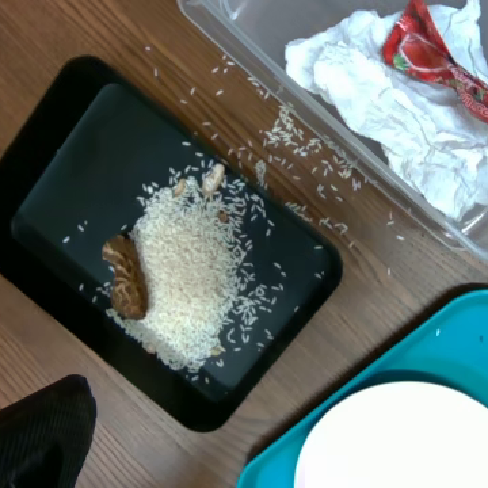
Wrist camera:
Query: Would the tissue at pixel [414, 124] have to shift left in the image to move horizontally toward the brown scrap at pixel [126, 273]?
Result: yes
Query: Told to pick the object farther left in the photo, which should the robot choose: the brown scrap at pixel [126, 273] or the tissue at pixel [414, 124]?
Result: the brown scrap
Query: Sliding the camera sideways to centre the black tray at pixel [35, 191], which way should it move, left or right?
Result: left
